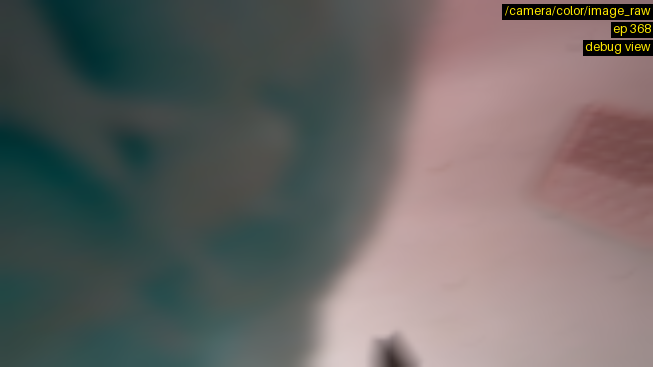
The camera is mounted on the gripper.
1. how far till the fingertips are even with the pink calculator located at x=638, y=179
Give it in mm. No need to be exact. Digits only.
179
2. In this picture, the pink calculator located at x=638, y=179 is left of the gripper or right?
right
